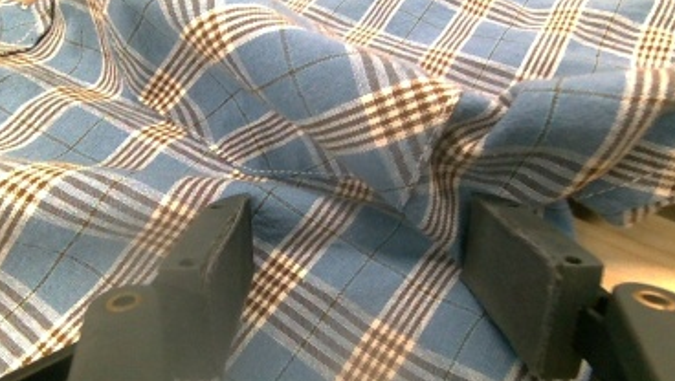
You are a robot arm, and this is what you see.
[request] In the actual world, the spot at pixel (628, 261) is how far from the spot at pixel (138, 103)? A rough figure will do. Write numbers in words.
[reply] fifteen centimetres
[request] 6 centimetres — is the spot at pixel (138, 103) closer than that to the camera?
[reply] no
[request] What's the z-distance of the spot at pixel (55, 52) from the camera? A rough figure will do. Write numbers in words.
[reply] sixteen centimetres
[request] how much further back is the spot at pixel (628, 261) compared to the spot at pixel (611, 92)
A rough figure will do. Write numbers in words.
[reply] two centimetres
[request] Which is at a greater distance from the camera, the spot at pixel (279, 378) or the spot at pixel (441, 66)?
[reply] the spot at pixel (441, 66)
